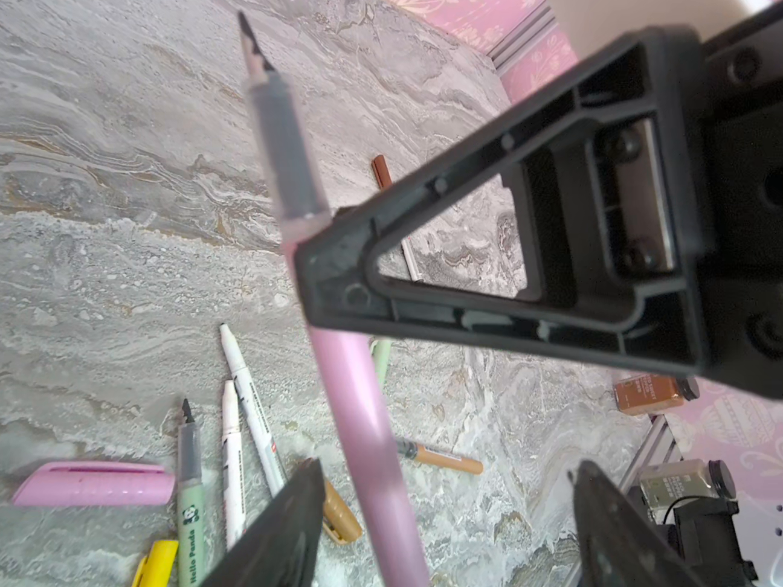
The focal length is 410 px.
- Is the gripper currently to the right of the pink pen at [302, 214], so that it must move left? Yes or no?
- yes
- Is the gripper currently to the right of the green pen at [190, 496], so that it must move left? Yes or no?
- yes
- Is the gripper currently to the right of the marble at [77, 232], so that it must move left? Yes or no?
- yes
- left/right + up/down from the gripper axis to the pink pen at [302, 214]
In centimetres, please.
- 2.8 centimetres to the left / 5.7 centimetres up
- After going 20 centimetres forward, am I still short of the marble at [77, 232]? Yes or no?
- no
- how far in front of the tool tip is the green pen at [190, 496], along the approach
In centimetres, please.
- approx. 7.6 centimetres
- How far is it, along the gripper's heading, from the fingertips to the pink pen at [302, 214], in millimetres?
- approx. 15 millimetres
